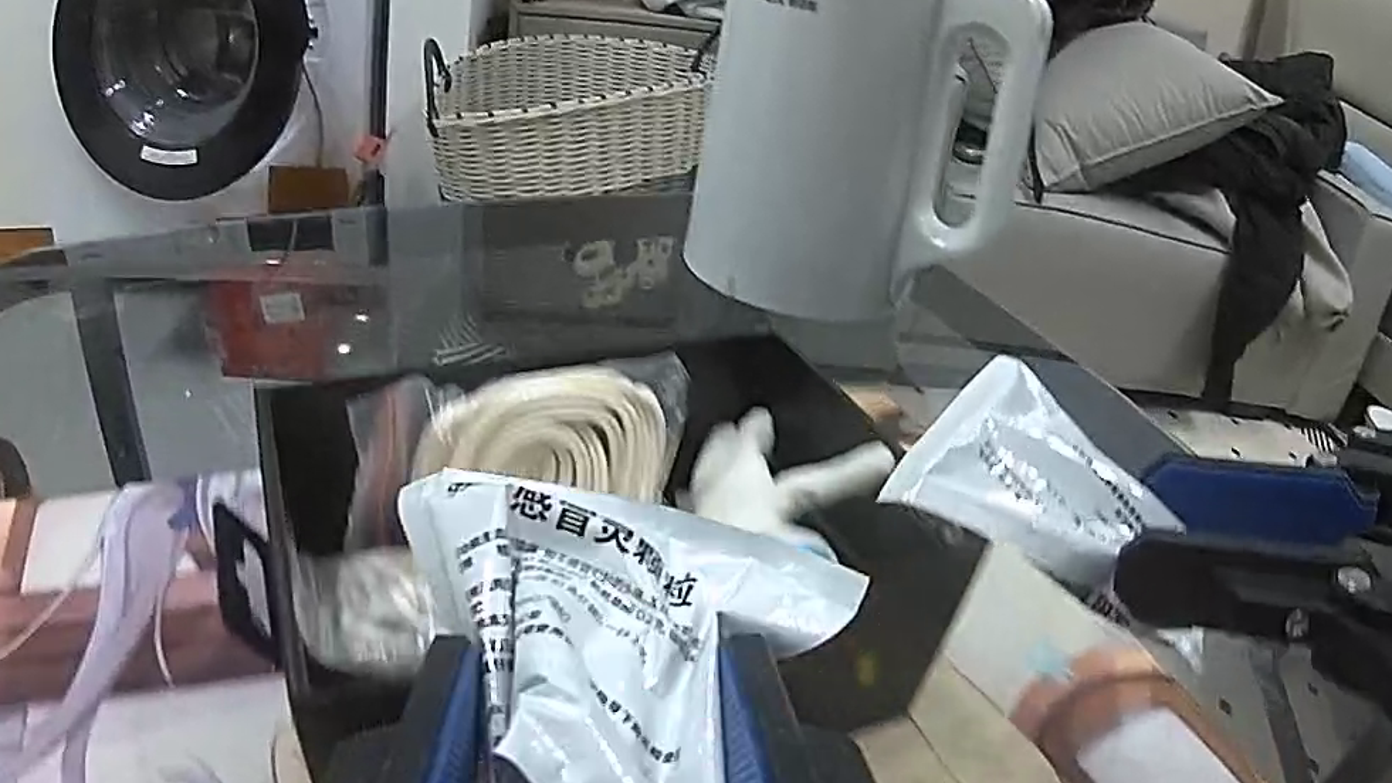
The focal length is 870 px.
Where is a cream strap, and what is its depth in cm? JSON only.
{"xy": [588, 430], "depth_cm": 25.9}
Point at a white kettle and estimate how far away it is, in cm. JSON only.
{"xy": [839, 58], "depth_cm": 41.8}
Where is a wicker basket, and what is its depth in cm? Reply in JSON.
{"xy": [532, 117], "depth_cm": 103.7}
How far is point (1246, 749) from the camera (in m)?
0.243
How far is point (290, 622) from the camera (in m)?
0.171
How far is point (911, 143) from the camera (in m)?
0.448
